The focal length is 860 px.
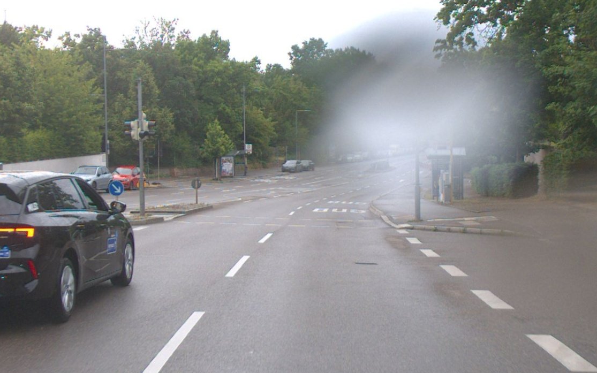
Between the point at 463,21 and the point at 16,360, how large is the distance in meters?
33.9

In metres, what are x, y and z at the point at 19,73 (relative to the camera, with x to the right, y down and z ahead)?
(-13.79, -5.31, 42.78)

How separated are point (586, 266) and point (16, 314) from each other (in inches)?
383

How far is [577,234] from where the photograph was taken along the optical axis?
20.4 metres

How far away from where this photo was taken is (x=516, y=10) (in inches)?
1460

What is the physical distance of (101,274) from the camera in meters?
9.98

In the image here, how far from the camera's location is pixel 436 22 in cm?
3771

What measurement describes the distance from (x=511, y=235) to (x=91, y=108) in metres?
50.1

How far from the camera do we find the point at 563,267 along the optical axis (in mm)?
13828

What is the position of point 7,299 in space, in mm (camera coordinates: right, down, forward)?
(-2299, 850, 6865)

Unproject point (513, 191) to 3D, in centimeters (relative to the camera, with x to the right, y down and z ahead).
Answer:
(1092, 23, 4377)

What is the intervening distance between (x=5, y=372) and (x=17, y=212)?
1.24m

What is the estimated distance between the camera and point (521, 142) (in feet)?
175

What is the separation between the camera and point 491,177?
52.5 m

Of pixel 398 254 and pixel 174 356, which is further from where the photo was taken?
pixel 398 254

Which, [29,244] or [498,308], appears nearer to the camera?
[29,244]

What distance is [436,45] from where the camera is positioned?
127ft

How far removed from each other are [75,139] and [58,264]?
6194 cm

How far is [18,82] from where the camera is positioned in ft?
136

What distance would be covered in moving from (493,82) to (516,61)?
1.41m

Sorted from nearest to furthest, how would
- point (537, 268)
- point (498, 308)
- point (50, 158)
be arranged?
point (498, 308) → point (537, 268) → point (50, 158)

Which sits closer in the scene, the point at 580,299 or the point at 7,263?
the point at 7,263

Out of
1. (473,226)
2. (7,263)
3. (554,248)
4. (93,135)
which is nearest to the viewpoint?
(7,263)
